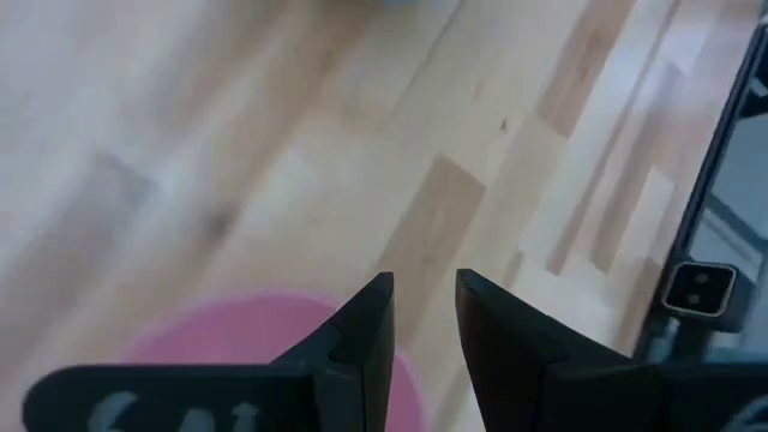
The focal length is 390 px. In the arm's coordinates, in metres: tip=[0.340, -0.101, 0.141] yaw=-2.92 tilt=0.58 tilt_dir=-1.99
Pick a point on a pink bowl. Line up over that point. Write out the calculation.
Pink bowl: pixel (228, 342)
Spot straight below the gripper: (321, 273)
Error right in the image ≈ -0.053 m
Error up in the image ≈ -0.039 m
Image right, in the arm's axes = (cos(yaw), sin(yaw)) = (cos(-2.92), sin(-2.92)) = (-0.976, -0.220)
Image up, in the arm's axes = (-sin(yaw), cos(yaw)) = (0.220, -0.976)
Move = error right × image right + error up × image up = -0.053 × (-0.976, -0.220) + (-0.039) × (0.220, -0.976) = (0.043, 0.050) m
Target = tip + move = (0.340, -0.101) + (0.043, 0.050) = (0.383, -0.051) m
Length of the move = √(0.043² + 0.050²) = 0.066 m
Lined up to begin with (within 0.02 m)? 0.066 ≥ 0.02, so no
